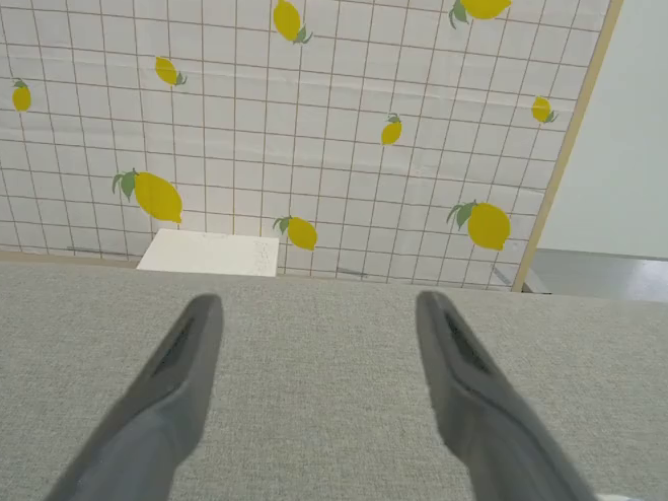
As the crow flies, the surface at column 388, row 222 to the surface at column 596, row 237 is 54.5 cm.
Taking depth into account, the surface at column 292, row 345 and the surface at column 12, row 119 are 75.0 cm apart.
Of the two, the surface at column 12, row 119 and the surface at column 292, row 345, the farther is the surface at column 12, row 119.
